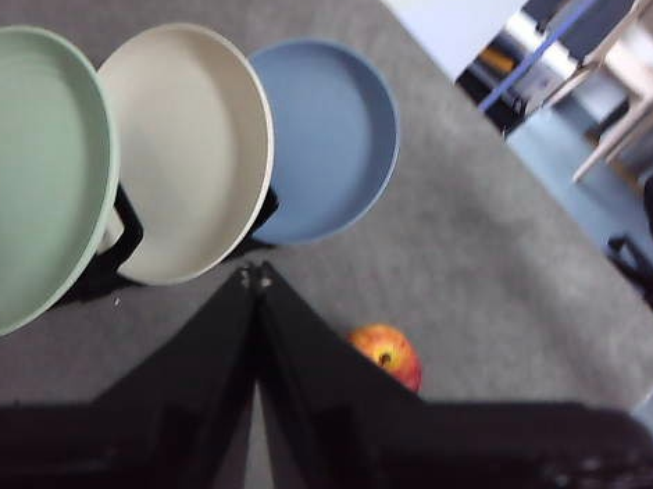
The lateral move that lines the hand up with the green plate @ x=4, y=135 is 17 centimeters to the left.
Centering the tool tip on the apple calls for a sideways translation of 11 centimeters to the right.
In the gripper frame, the vertical correction needed to align with the apple is 26 centimeters down.
In the gripper's forward direction, the gap from the tips to the apple measures 32 centimeters.
